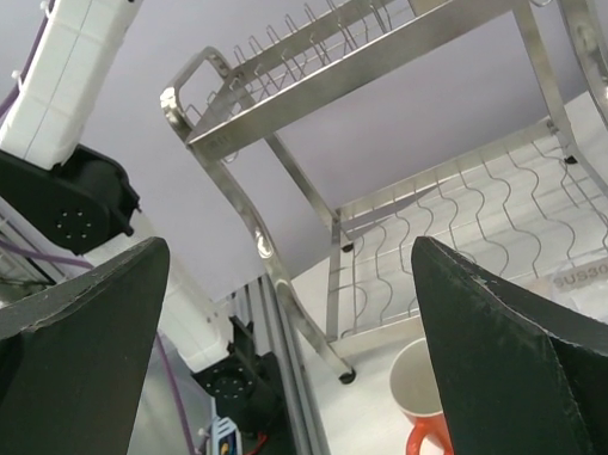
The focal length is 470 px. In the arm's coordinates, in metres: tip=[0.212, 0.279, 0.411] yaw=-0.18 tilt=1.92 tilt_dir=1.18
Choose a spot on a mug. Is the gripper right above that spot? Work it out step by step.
Mug: pixel (413, 387)
Going straight down, the gripper lands: below the picture
Gap right in the picture ≈ -0.044 m
Gap up in the picture ≈ 0.192 m
Picture right, in the arm's axes = (cos(yaw), sin(yaw)) = (cos(-0.18), sin(-0.18)) = (0.984, -0.179)
Picture up, in the arm's axes = (-sin(yaw), cos(yaw)) = (0.179, 0.984)
Move = gap right × picture right + gap up × picture up = -0.044 × (0.984, -0.179) + 0.192 × (0.179, 0.984) = (-0.009, 0.197) m
Goal = tip + move = (0.212, 0.279) + (-0.009, 0.197) = (0.203, 0.476) m
Length of the move = √((-0.009)² + 0.197²) = 0.197 m
Lined up (within 0.02 m)? 0.197 ≥ 0.02, so no
